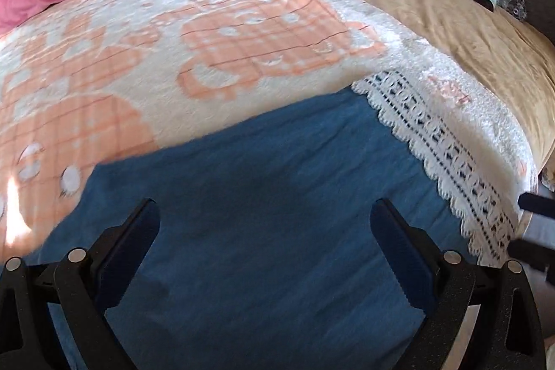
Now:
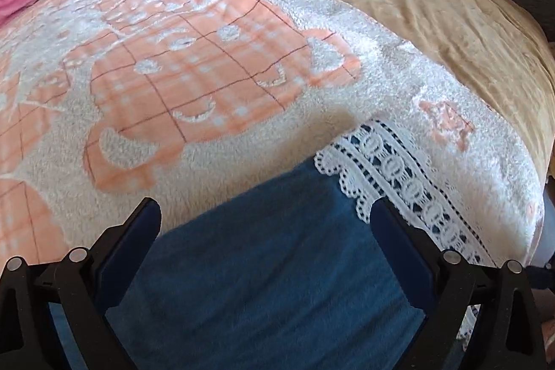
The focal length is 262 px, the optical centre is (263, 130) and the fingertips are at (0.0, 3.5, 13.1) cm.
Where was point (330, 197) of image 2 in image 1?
[361, 105]
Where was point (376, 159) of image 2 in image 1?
[392, 91]
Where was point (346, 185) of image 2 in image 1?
[371, 101]
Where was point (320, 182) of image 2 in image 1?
[355, 96]
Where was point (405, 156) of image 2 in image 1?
[412, 91]
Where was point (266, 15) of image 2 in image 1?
[318, 9]
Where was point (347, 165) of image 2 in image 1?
[372, 90]
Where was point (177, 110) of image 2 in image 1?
[254, 58]
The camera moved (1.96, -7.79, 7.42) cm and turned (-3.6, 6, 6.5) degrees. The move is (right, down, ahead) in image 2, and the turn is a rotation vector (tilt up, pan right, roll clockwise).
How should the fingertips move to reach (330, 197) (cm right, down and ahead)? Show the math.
In image 1: (361, 105)
Lens distortion: small
With the camera's turn undone = (361, 105) rotated by (3.6, -6, -6.5) degrees = (327, 80)
Disparity in y = 80 − 197 = -117 px
Pixels from centre = 80 − 130 = -50 px
Depth = (focal length × move down − pixels from centre × move ahead) / disparity = (262 × (-7.79) − (-50) × 7.42) / (-117) = (-2040.98 − (-371)) / (-117) = -1669.98 / (-117) = 14.3 cm
Right of the camera ≈ 3.8 cm
Down from the camera ≈ 3.8 cm
Offset = (right, down, depth) − fingertips = (3.8, 3.8, 14.3) − (0.0, 3.5, 13.1) = (3.8, 0.3, 1.2) cm
Would closing now pinch that exact spot? maybe
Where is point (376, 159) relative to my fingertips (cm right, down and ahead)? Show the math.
In image 1: (392, 91)
Lens distortion: too large to triangulate
Estimated depth ≈ 14.5 cm
Right of the camera ≈ 6.7 cm
Down from the camera ≈ 1.8 cm
Offset = (right, down, depth) − fingertips = (6.7, 1.8, 14.5) − (0.0, 3.5, 13.1) = (6.7, -1.7, 1.4) cm
Would closing now pinch that exact spot? no
